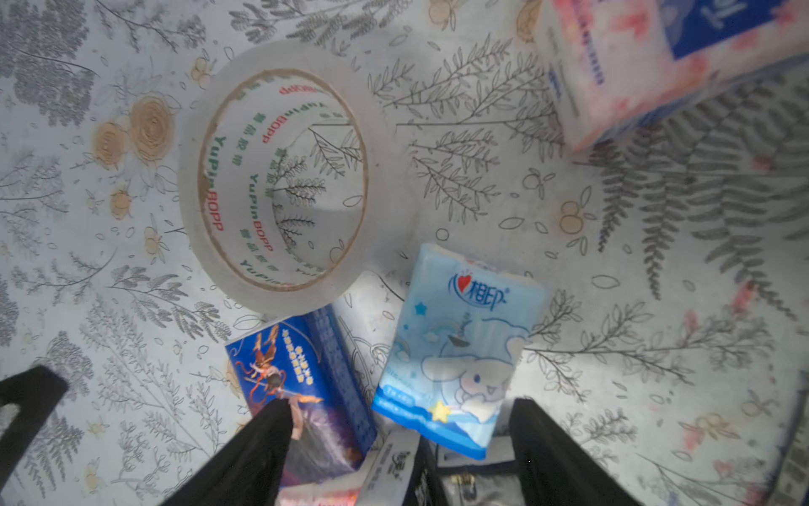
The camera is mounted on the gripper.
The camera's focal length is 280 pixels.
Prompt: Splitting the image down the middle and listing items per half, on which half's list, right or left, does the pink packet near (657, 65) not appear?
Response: Left.

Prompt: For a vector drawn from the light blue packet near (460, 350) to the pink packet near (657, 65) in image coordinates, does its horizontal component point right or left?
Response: Right.

